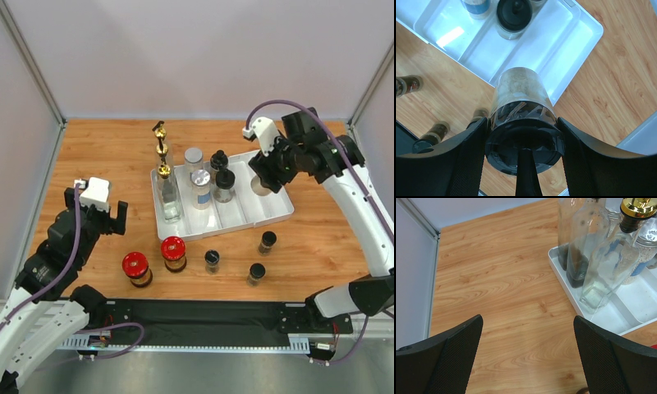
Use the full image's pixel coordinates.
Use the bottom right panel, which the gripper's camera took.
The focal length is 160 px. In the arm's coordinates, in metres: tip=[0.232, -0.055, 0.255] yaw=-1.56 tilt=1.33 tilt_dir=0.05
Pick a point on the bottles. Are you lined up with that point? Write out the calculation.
Bottles: pixel (608, 263)
Where the gripper would land if lowered straight down: (547, 352)
Offset right in the picture ≈ 0.105 m
Offset up in the picture ≈ 0.096 m
Picture right, in the arm's axes = (cos(yaw), sin(yaw)) = (cos(-1.56), sin(-1.56)) = (0.011, -1.000)
Picture up, in the arm's axes = (-sin(yaw), cos(yaw)) = (1.000, 0.011)
Move = offset right × picture right + offset up × picture up = 0.105 × (0.011, -1.000) + 0.096 × (1.000, 0.011) = (0.097, -0.104) m
Goal = tip + move = (0.232, -0.055) + (0.097, -0.104) = (0.329, -0.159) m
Length of the move = √(0.097² + (-0.104)²) = 0.142 m
Lined up (within 0.02 m)? 0.142 ≥ 0.02, so no
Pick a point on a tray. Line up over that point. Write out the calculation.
Tray: pixel (565, 280)
Where the gripper would land if lowered straight down: (547, 352)
Offset right in the picture ≈ 0.058 m
Offset up in the picture ≈ 0.183 m
Picture right, in the arm's axes = (cos(yaw), sin(yaw)) = (cos(-1.56), sin(-1.56)) = (0.011, -1.000)
Picture up, in the arm's axes = (-sin(yaw), cos(yaw)) = (1.000, 0.011)
Move = offset right × picture right + offset up × picture up = 0.058 × (0.011, -1.000) + 0.183 × (1.000, 0.011) = (0.184, -0.056) m
Goal = tip + move = (0.232, -0.055) + (0.184, -0.056) = (0.416, -0.111) m
Length of the move = √(0.184² + (-0.056)²) = 0.192 m
Already lined up (within 0.02 m)? 0.192 ≥ 0.02, so no
